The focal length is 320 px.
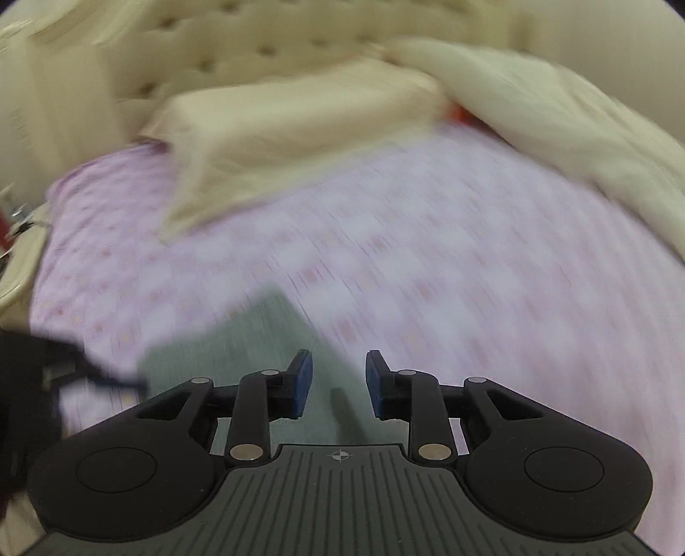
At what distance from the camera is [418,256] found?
336 mm

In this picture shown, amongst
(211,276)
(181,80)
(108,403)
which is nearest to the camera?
(108,403)

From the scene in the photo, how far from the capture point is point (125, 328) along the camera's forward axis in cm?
30.4

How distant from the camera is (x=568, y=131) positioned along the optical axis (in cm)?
40.6

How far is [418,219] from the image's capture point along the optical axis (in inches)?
14.90

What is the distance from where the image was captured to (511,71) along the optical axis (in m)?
0.488

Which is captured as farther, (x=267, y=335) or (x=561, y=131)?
(x=561, y=131)

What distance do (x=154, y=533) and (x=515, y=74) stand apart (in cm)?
78.3

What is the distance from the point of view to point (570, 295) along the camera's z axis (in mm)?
276

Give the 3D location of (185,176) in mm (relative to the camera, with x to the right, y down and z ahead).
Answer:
(-253, -188, 458)

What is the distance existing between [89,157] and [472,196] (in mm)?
877

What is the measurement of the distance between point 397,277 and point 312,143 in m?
0.304

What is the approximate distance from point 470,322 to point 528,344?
0.197ft

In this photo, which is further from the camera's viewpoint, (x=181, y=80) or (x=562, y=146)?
(x=181, y=80)

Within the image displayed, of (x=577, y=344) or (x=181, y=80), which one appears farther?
(x=181, y=80)

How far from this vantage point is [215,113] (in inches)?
17.57

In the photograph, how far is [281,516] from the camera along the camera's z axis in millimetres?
42

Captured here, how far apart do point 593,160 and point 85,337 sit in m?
0.802

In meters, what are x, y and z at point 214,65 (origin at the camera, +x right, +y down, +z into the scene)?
(-0.295, -0.530, 0.569)

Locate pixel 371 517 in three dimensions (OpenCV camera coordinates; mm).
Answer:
(5, 37, 42)

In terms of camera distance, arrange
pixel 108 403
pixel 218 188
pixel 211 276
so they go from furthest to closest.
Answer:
pixel 218 188, pixel 211 276, pixel 108 403

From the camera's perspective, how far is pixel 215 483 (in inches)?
1.91

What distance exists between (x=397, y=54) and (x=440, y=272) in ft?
2.019
